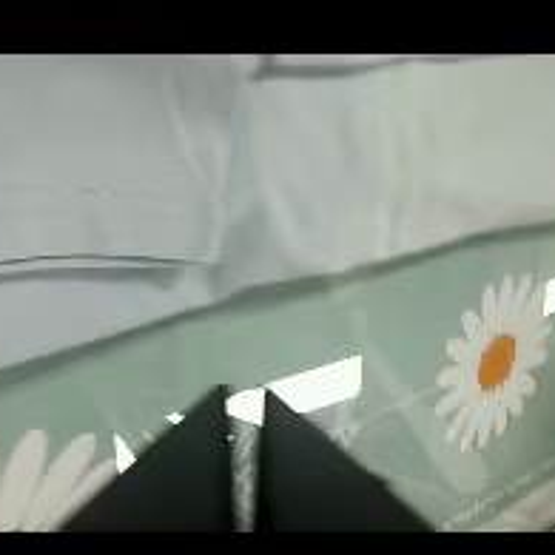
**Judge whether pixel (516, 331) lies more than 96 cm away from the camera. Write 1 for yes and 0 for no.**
0

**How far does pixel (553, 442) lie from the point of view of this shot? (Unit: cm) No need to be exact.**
52

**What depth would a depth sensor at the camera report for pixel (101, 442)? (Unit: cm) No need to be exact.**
27

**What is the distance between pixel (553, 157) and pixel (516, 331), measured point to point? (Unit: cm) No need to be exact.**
11

